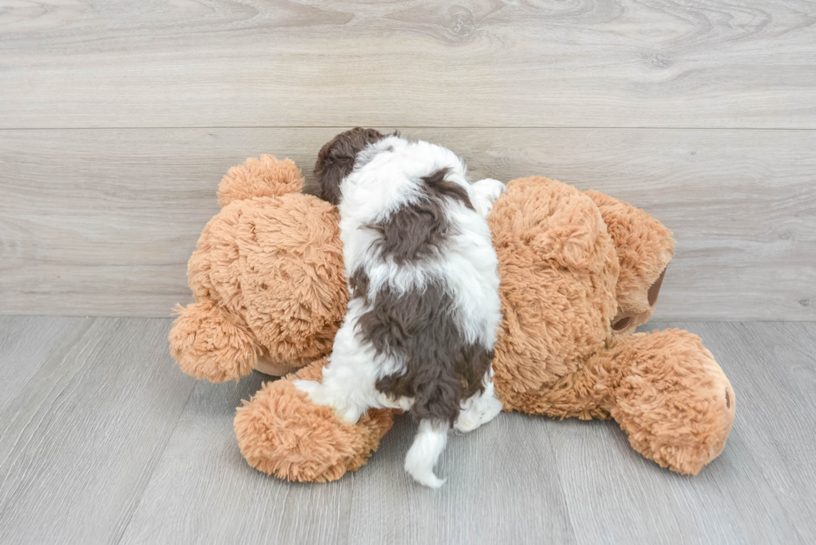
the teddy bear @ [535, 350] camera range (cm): 65.4
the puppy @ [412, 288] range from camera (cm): 59.3
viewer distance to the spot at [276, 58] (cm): 72.1
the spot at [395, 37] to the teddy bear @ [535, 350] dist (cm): 32.0
